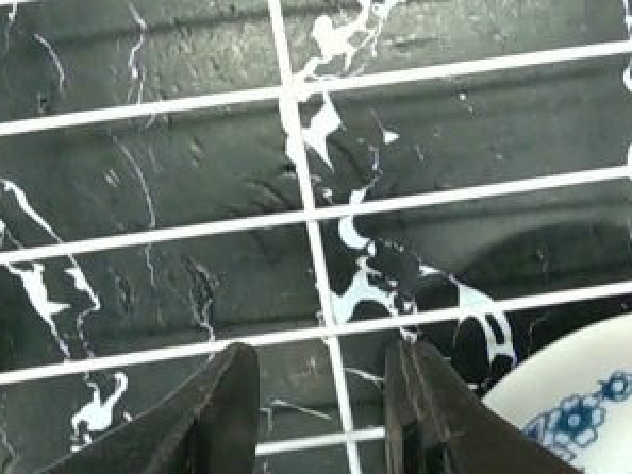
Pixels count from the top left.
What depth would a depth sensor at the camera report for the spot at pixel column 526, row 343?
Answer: approximately 234 mm
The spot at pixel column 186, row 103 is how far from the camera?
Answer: approximately 229 mm
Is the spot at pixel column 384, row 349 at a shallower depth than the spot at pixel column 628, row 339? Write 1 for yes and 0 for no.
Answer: 0
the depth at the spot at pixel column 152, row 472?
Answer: approximately 85 mm
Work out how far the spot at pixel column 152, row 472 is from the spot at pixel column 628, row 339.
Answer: approximately 104 mm
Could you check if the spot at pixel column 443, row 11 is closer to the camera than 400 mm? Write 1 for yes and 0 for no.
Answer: 1
